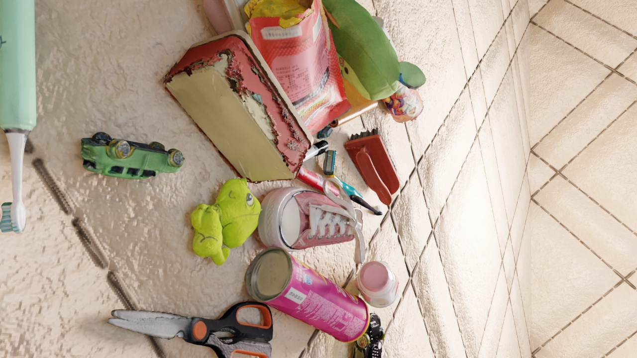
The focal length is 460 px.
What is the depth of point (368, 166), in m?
0.77
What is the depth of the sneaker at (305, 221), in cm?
64.2
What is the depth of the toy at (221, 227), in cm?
51.9
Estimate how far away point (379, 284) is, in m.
0.67
